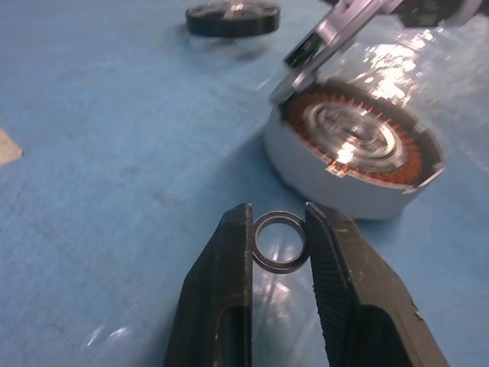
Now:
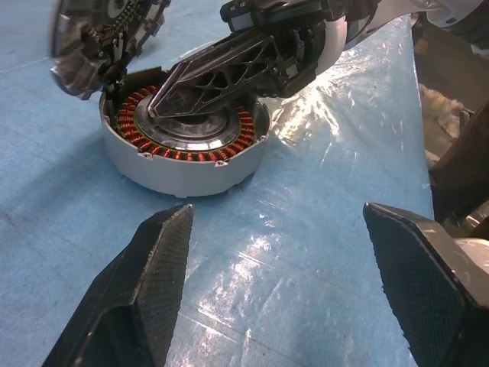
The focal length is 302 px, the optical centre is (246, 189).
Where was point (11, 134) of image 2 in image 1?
[150, 115]
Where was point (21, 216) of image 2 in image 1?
[167, 197]
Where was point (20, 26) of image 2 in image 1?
[146, 17]
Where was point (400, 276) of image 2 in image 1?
on the gripper
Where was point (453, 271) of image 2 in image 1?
on the gripper
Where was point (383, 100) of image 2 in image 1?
out of view
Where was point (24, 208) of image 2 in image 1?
[170, 189]
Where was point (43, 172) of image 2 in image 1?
[183, 155]
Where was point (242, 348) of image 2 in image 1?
out of view
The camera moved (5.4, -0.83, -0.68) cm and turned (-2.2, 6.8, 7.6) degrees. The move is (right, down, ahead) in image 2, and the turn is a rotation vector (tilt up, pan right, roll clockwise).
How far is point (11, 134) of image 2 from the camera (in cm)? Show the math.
In image 1: (150, 115)
Lens distortion: too large to triangulate
Depth ≈ 16.9 cm
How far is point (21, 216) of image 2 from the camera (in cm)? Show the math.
In image 1: (167, 197)
Lens distortion: too large to triangulate
Depth ≈ 13.7 cm
